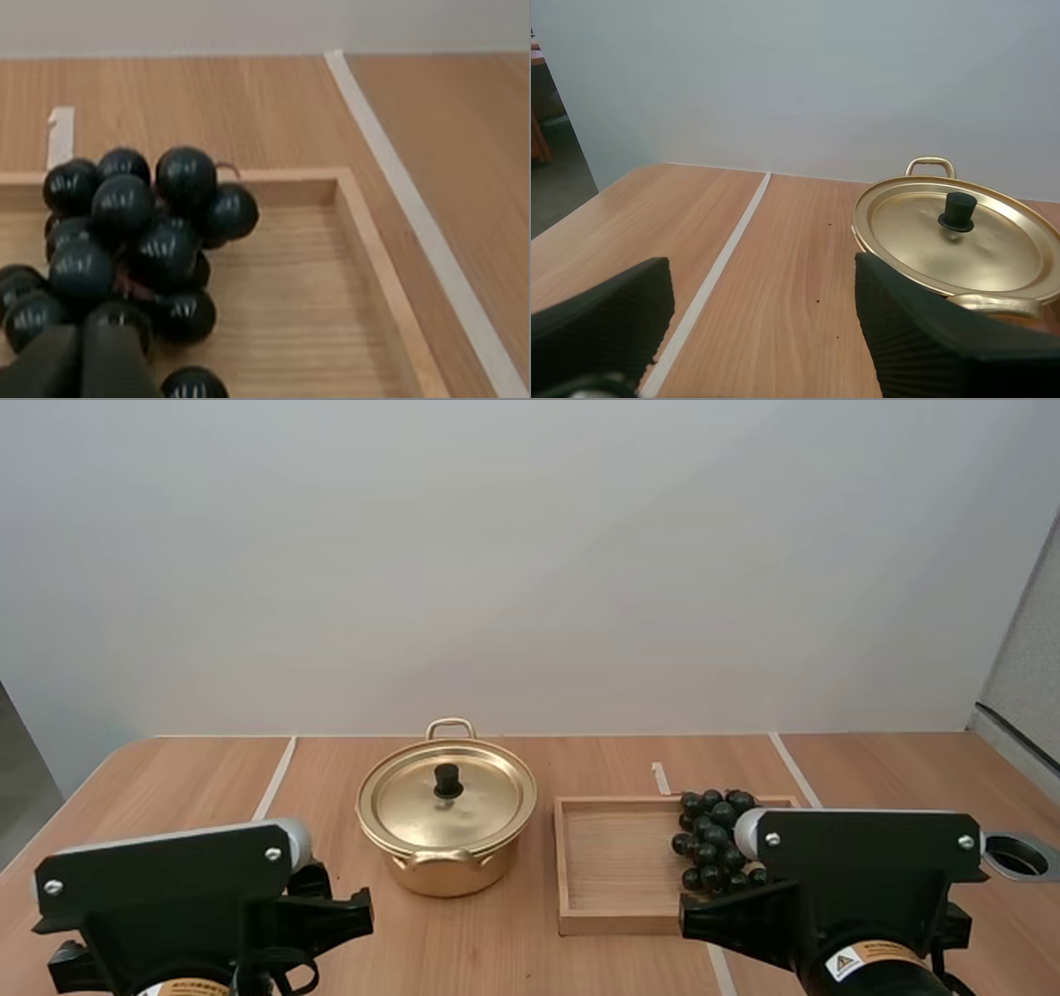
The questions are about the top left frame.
Q1. Give the range difference of the point at 239,15 relative to the grapes at 131,230.
A1. About 21.1 centimeters further away.

Q2. Kindly provide the distance between the grapes at 131,230 and the point at 447,271.
A2. About 14.9 centimeters apart.

Q3. Which has more distance from the camera: the point at 447,271 or the point at 96,177?
A3. The farther one is the point at 447,271.

Q4. In this picture, how far from the camera is the point at 78,31?
A4. It's about 45.7 centimeters away.

